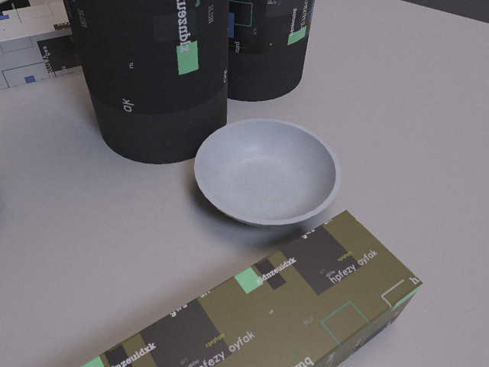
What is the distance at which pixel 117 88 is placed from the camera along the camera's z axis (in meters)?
0.225

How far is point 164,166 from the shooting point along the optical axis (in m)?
0.264

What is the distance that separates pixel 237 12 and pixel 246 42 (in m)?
0.021

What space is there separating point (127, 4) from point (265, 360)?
6.32 inches

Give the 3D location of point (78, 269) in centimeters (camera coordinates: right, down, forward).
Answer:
(-8.5, 4.4, 21.4)

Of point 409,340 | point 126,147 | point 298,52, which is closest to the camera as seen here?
point 409,340

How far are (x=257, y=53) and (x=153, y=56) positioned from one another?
0.310ft

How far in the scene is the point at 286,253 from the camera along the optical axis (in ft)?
0.590

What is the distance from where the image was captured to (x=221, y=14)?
220 millimetres

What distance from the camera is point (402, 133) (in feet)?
0.970

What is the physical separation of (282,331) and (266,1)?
0.638 ft

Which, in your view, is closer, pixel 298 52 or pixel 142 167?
pixel 142 167

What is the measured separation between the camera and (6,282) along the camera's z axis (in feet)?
0.680

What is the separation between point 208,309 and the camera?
0.530 feet

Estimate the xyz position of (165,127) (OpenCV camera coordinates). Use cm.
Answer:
(-4.6, -3.3, 24.3)

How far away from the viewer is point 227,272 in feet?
0.709

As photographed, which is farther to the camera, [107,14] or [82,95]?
[82,95]
